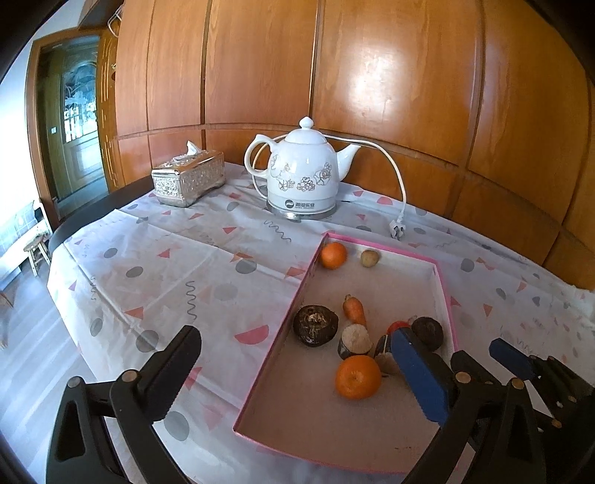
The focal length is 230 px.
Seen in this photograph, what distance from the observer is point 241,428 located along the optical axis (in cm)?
13.8

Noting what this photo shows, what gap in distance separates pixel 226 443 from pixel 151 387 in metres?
0.136

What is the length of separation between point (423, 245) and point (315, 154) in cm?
26.4

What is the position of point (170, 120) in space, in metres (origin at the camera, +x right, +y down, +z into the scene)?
(-0.471, -0.524, 0.651)

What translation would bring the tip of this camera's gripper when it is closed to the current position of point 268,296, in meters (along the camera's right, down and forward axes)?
(-0.034, 0.011, 0.149)

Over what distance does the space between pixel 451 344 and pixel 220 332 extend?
255 mm

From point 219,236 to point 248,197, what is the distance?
16.5 centimetres

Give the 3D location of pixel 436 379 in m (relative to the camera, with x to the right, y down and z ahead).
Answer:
(0.050, 0.043, 0.061)

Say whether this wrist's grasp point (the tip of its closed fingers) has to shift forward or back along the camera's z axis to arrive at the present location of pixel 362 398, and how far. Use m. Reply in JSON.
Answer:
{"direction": "forward", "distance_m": 0.029}

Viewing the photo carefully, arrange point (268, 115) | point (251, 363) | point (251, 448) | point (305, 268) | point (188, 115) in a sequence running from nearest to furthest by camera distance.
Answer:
point (251, 448), point (251, 363), point (305, 268), point (268, 115), point (188, 115)

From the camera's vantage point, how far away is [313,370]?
0.654ft

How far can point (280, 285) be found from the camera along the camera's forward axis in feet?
0.969

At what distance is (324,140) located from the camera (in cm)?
40.0

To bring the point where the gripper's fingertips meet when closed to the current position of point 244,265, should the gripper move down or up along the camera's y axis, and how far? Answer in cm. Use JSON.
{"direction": "up", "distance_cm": 2.6}

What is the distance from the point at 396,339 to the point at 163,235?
1.361 ft

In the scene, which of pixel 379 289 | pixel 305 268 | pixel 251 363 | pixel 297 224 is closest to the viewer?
pixel 251 363

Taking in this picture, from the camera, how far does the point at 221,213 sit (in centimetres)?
45.4

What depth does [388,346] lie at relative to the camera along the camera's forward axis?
0.613 ft

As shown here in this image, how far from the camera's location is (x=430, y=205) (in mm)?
477

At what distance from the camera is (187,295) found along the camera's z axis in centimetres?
27.0

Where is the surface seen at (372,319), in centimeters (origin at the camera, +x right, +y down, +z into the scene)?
(9.1, 7.2, 25.3)

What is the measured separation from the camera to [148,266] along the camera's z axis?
0.309m

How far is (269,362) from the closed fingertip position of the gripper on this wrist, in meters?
0.081

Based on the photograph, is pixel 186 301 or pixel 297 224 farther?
pixel 297 224

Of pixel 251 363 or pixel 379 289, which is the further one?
pixel 379 289

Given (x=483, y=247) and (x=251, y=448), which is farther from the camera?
(x=483, y=247)

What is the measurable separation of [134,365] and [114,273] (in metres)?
0.187
